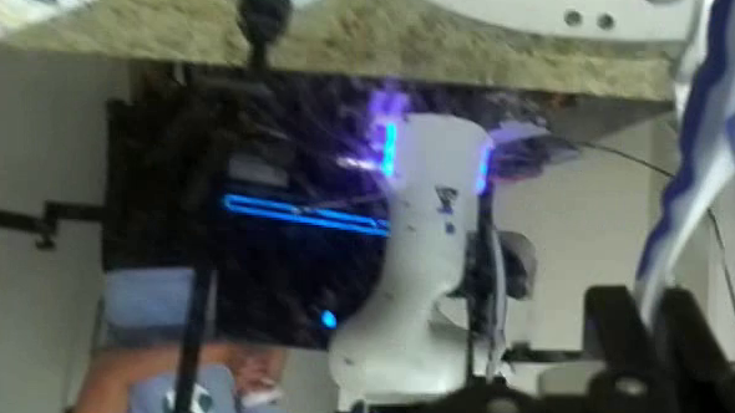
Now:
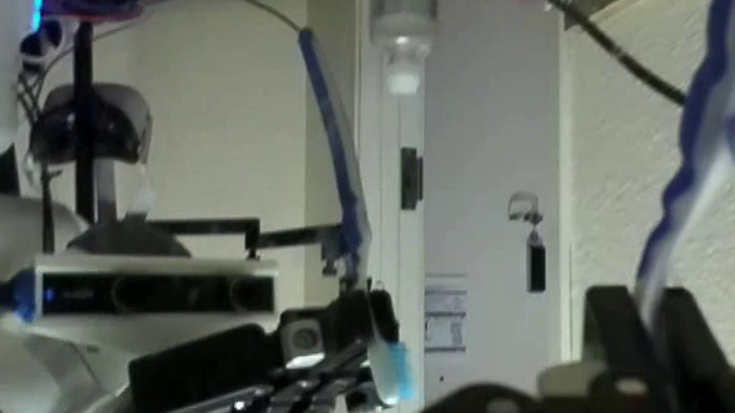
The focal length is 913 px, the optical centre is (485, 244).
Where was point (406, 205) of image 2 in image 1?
out of view
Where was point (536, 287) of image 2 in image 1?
out of view
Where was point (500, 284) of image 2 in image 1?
out of view
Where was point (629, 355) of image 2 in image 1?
on the gripper
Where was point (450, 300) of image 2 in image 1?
out of view
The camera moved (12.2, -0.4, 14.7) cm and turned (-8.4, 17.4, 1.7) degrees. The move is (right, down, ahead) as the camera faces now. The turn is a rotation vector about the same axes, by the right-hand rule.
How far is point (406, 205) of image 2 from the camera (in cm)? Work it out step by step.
Match in image 1: out of view, so can't triangulate
Depth by eye ≈ 176.7 cm
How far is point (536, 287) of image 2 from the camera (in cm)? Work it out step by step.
Match in image 1: out of view, so can't triangulate
Depth by eye ≈ 318.2 cm
